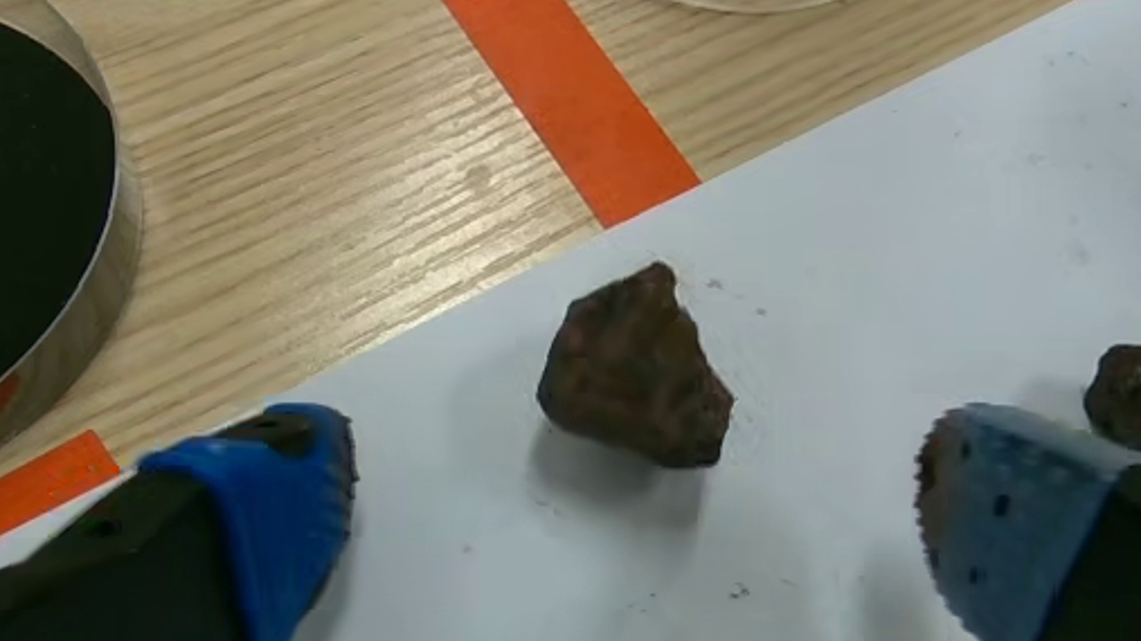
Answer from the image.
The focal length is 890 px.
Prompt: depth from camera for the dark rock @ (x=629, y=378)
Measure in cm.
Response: 12

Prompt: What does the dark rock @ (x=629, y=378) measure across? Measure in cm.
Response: 2

